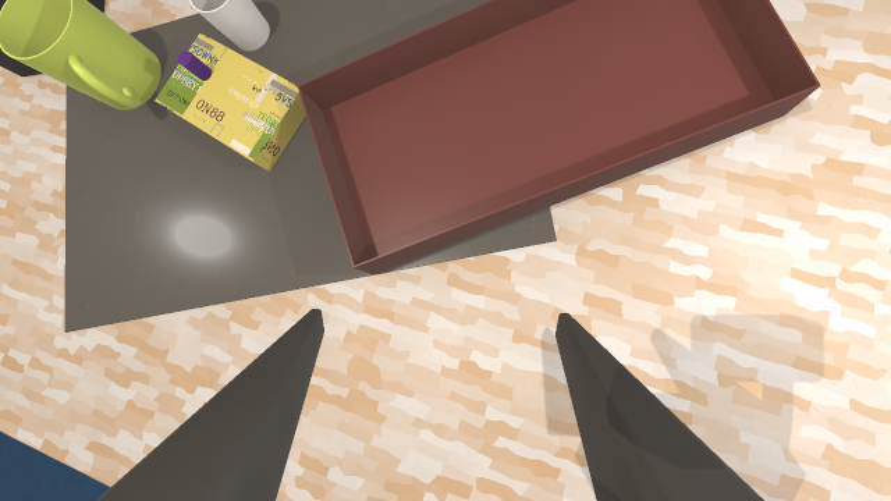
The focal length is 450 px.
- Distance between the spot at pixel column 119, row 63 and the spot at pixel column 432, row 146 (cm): 32
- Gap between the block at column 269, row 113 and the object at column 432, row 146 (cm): 1
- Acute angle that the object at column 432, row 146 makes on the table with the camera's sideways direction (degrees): 20
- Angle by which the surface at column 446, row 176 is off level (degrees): 0
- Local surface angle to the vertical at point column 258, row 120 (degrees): 90
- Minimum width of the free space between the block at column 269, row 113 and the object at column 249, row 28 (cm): 1
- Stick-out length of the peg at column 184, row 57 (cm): 3
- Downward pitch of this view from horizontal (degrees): 76
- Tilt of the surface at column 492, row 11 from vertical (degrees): 0
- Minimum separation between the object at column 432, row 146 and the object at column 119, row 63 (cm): 17
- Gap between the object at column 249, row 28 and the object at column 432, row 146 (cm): 10
